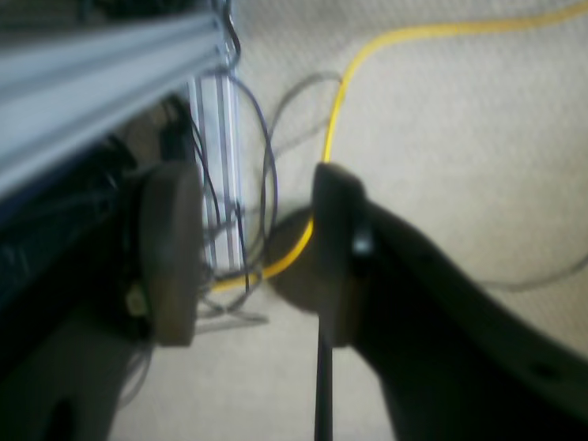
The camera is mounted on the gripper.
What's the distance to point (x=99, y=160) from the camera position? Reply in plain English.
The image puts point (x=99, y=160) at a depth of 67.8 centimeters.

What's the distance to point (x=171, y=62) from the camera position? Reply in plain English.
The image puts point (x=171, y=62) at a depth of 38.5 centimeters.

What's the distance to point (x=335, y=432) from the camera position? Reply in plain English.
The image puts point (x=335, y=432) at a depth of 104.9 centimeters.

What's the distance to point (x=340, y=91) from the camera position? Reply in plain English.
The image puts point (x=340, y=91) at a depth of 65.7 centimeters.

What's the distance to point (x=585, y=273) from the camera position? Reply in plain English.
The image puts point (x=585, y=273) at a depth of 78.3 centimeters.

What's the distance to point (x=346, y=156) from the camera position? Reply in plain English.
The image puts point (x=346, y=156) at a depth of 70.7 centimeters.

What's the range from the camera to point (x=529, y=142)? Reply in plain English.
Point (x=529, y=142) lies at roughly 68.1 centimeters from the camera.

